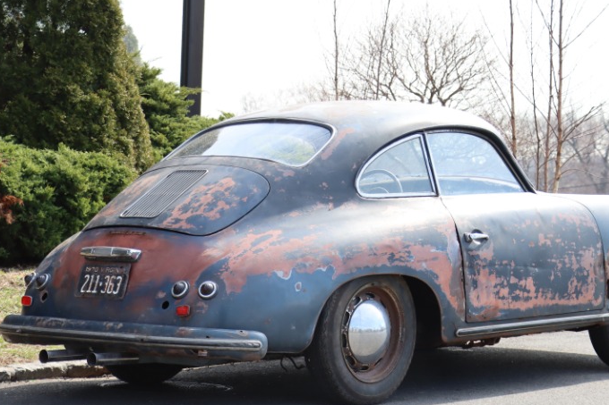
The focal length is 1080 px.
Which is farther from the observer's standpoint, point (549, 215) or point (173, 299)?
point (549, 215)

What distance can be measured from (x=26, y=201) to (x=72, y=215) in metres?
0.54

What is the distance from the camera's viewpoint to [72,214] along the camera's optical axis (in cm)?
1091

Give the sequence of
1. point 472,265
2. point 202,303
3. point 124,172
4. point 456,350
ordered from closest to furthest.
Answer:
point 202,303 < point 472,265 < point 456,350 < point 124,172

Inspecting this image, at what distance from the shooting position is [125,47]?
41.4 feet

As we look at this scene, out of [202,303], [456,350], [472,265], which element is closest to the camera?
[202,303]

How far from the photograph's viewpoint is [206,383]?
694 cm

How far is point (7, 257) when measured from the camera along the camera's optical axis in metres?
10.6

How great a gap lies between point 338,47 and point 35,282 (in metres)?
12.1

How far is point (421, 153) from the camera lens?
6.82 metres

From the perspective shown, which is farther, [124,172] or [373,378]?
[124,172]

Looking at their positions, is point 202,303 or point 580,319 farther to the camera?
point 580,319

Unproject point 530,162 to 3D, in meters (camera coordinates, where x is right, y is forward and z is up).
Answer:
(8.74, 41.37, 1.56)

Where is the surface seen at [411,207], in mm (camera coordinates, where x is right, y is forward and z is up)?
(640, 6432, -32)

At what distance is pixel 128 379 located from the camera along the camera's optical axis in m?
6.85

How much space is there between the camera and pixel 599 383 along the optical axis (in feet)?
23.4

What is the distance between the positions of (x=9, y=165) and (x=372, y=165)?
203 inches

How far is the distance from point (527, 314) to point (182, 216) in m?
2.33

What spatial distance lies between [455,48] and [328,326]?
29.2m

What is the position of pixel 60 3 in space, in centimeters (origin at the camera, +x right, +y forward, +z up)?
(-272, 1214, 223)

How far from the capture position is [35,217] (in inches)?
414

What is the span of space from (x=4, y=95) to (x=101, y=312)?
7.04 m

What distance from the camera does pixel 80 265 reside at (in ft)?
19.7
